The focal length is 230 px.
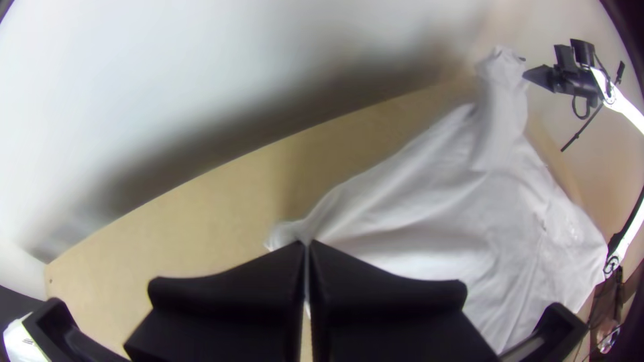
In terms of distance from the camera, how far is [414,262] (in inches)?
8.48

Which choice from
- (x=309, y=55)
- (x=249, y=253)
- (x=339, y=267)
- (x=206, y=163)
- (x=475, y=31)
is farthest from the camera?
(x=475, y=31)

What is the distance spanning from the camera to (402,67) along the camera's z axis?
2.011 feet

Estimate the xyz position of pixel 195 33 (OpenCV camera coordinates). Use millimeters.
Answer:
(-170, -235, 270)

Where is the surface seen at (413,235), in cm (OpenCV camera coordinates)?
(11.7, 5.4, 22.9)

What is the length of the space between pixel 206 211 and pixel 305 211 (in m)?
0.104

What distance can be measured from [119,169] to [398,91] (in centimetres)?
85.8

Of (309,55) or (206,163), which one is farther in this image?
(206,163)

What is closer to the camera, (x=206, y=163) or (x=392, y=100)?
(x=392, y=100)

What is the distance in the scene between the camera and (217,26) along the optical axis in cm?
28.0

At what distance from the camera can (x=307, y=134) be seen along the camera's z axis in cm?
28.6

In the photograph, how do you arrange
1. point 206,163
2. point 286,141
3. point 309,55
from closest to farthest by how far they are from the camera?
point 286,141 < point 309,55 < point 206,163

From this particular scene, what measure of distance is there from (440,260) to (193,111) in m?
0.461

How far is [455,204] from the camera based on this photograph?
9.86 inches

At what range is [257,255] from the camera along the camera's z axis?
0.687 feet

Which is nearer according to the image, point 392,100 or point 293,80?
point 392,100

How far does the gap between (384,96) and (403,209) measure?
23.03 inches

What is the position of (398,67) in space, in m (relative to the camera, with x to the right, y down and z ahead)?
(0.284, -0.364, 0.605)

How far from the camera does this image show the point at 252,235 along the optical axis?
21.8cm

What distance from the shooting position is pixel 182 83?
1.083 ft

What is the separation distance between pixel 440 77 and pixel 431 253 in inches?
35.64

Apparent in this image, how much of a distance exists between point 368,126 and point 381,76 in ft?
1.360

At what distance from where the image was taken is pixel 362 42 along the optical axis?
46.1cm
